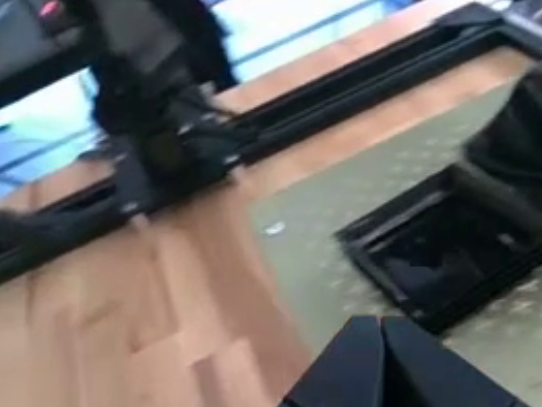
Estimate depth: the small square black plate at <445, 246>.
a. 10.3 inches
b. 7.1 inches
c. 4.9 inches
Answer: a. 10.3 inches
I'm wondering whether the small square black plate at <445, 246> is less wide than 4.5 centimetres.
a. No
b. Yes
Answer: a. No
